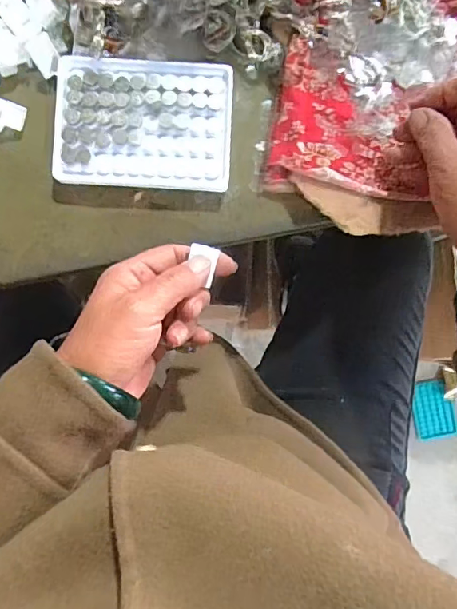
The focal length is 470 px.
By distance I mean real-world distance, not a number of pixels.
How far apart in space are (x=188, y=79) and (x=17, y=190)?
0.508 feet

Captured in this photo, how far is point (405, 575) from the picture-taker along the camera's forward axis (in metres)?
0.169

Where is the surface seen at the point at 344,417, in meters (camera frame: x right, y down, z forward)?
(0.106, 0.103, 0.425)

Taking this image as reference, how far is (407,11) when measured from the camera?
34.7cm

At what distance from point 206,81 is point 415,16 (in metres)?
0.165

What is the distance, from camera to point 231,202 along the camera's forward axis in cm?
36.4

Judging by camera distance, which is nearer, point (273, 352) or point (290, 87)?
point (290, 87)

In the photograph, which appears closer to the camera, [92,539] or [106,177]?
[92,539]

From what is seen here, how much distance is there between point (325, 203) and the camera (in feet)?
1.123

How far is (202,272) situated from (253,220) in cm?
8.5

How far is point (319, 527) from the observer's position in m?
0.187

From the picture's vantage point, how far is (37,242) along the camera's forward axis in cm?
35.4

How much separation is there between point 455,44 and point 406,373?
274mm

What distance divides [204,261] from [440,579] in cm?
20.7

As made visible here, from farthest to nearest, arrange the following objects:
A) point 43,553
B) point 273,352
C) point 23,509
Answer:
point 273,352 → point 23,509 → point 43,553

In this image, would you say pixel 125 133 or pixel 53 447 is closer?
pixel 53 447

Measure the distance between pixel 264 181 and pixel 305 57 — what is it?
99mm

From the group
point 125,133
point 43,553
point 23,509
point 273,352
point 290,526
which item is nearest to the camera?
point 290,526

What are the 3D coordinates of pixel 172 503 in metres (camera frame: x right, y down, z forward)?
(-0.024, 0.087, 0.205)

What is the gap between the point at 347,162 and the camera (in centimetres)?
35.1

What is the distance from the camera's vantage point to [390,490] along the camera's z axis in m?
0.436

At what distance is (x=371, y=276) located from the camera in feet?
1.388

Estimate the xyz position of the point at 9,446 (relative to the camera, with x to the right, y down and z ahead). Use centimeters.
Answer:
(-11.4, 7.4, 24.2)
